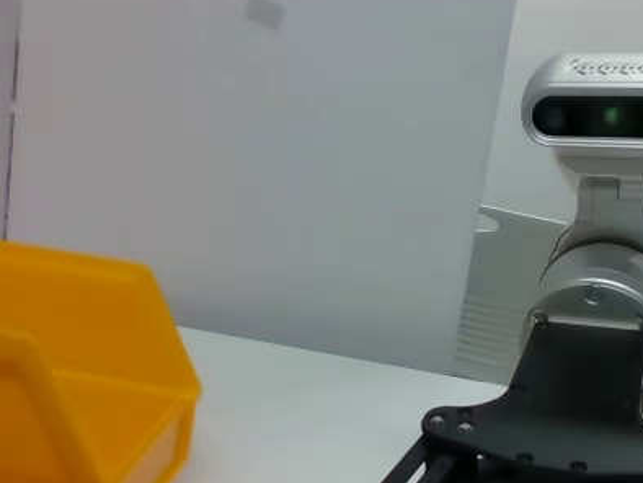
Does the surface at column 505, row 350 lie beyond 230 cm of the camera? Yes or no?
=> no
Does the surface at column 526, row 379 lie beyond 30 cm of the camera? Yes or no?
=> yes
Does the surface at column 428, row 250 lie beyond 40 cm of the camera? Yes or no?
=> yes
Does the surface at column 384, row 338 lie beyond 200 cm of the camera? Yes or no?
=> no
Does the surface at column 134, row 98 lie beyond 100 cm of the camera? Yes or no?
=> no
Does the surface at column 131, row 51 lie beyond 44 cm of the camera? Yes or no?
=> yes
